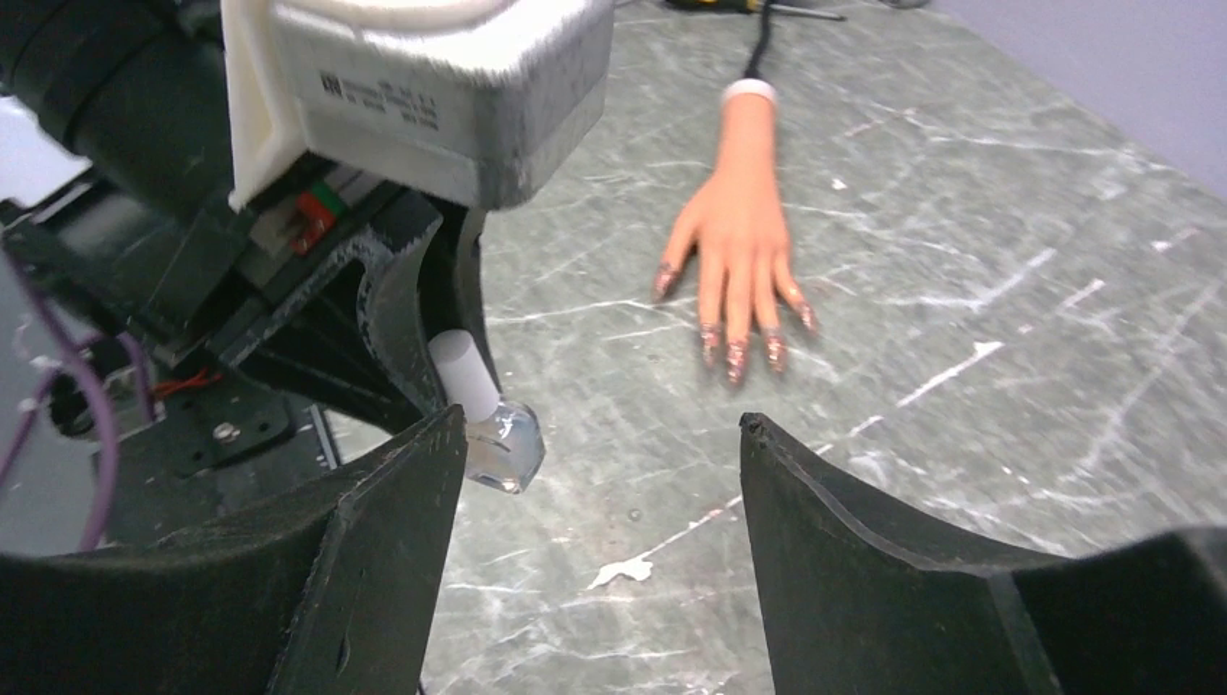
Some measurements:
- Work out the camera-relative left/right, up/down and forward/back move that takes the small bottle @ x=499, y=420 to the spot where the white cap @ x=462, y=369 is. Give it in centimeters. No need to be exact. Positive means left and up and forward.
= +1, +2, -2
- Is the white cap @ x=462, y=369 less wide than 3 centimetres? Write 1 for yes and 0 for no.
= 1
